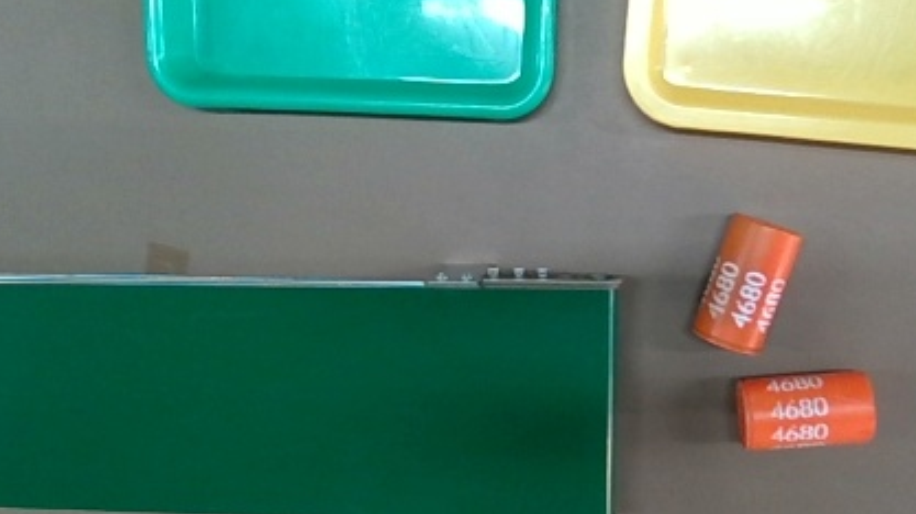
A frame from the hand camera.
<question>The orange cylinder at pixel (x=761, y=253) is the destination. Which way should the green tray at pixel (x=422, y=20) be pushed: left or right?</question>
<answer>right</answer>
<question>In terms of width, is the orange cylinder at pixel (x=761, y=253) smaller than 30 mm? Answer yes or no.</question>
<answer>no</answer>
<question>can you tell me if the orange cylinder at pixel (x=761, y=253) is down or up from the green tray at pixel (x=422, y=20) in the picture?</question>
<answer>down</answer>
